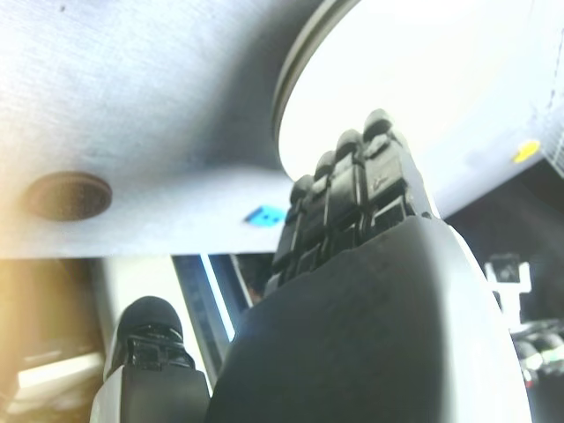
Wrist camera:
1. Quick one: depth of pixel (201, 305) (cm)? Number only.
55
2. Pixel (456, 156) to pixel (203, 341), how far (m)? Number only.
0.52
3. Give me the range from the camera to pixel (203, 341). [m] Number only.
0.51
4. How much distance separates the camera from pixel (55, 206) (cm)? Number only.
18
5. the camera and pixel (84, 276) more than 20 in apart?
Yes
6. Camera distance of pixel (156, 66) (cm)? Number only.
14
